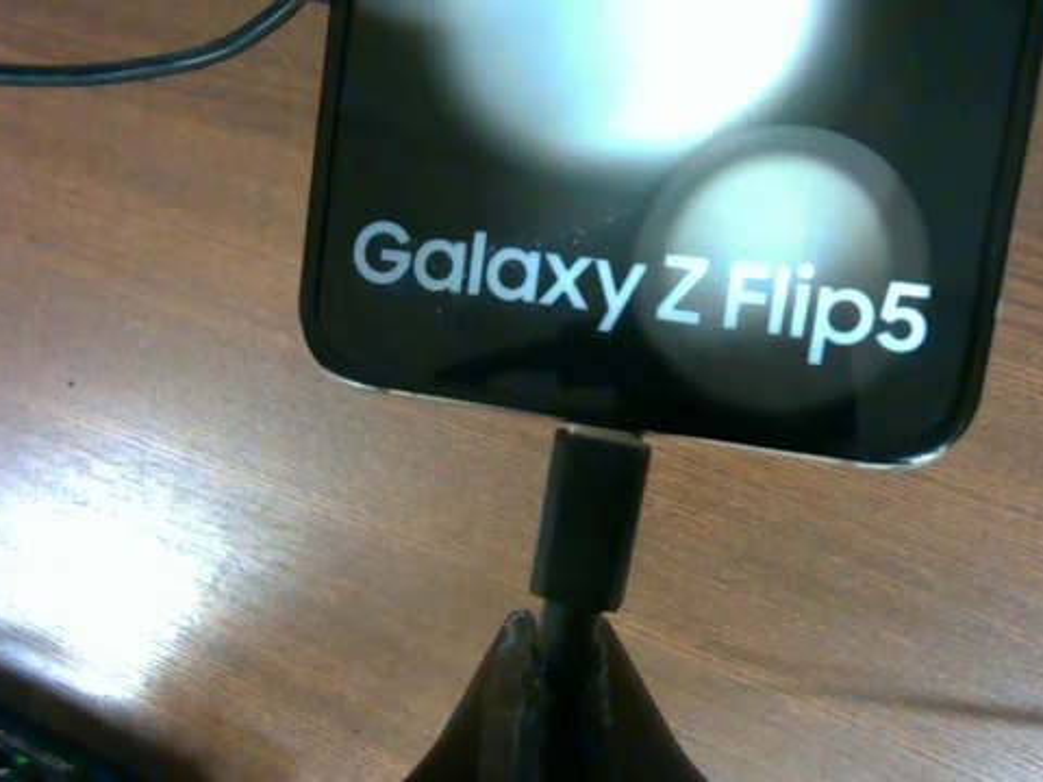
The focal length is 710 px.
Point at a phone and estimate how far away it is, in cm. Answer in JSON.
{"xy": [663, 205], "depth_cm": 6.9}
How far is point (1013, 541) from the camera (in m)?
0.273
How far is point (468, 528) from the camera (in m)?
0.318
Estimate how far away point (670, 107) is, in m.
0.068
